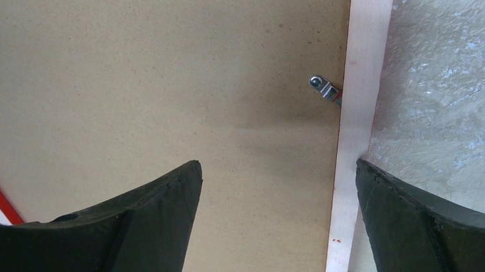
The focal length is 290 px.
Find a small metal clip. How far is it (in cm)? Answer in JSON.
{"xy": [320, 83], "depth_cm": 15.3}
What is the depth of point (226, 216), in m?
0.231
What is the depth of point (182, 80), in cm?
17.2
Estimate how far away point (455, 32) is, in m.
0.127
